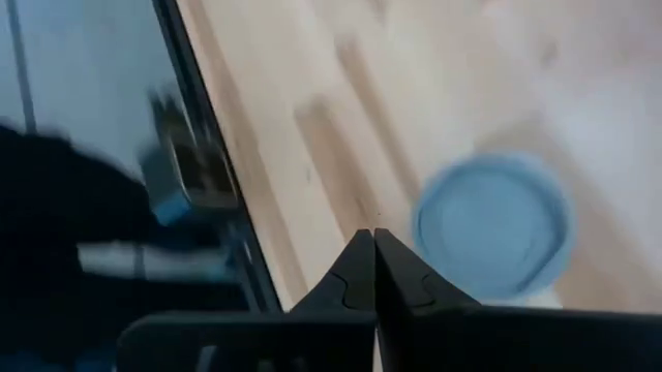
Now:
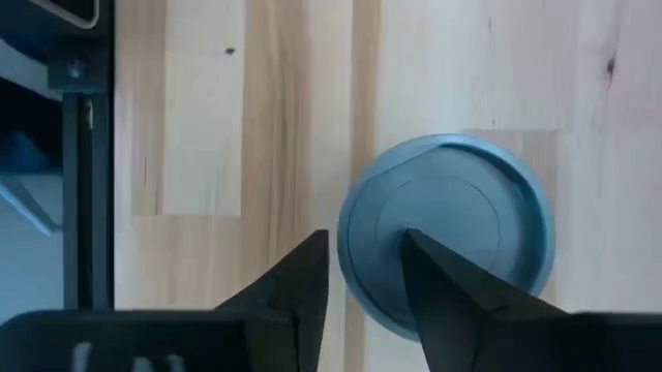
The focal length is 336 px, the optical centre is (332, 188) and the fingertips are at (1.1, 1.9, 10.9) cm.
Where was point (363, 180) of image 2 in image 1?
[416, 207]
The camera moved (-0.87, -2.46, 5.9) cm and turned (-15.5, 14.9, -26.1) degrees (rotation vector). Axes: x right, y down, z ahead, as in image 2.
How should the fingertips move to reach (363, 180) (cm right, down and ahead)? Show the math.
Match in image 1: (416, 207)
Lens distortion: small
Corrected for the turn = (416, 207) rotated by (15.5, -14.9, 26.1) degrees = (334, 134)
Shift in y = 134 − 180 = -46 px
Pixels from centre = 134 − 188 = -54 px
Depth = (focal length × move down − pixels from centre × move ahead) ÷ shift = (336 × (-2.46) − (-54) × 5.9) ÷ (-46) = (-826.56 − (-318.6)) ÷ (-46) = -507.96 ÷ (-46) = 11.0 cm
Right of the camera = (x − centre x) × depth ÷ focal length = (363 − 332) × 11.0 ÷ 336 = 1.0 cm
Down from the camera = (y − centre y) × depth ÷ focal length = (180 − 188) × 11.0 ÷ 336 = -0.3 cm
Offset = (right, down, depth) − fingertips = (1.0, -0.3, 11.0) − (1.1, 1.9, 10.9) = (-0.1, -2.2, 0.1) cm
If I closed now, would that point be between the fingertips? no
